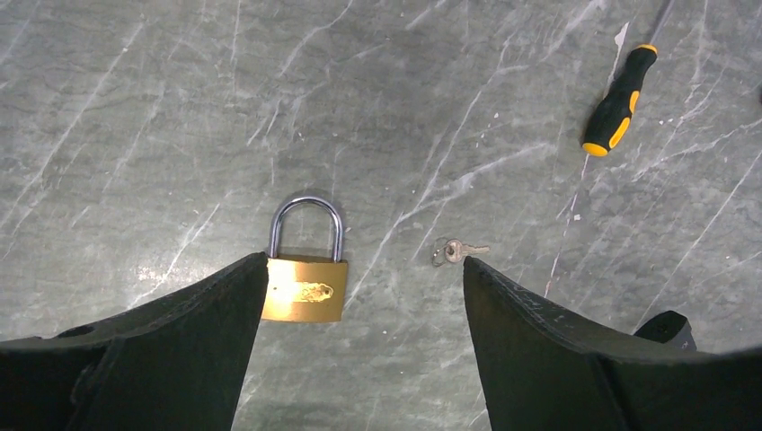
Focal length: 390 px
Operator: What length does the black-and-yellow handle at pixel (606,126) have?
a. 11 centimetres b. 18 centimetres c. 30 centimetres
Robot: a
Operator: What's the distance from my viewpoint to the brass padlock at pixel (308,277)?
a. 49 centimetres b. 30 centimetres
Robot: b
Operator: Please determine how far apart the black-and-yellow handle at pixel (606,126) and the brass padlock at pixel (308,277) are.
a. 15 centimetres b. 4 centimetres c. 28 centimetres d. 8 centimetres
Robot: c
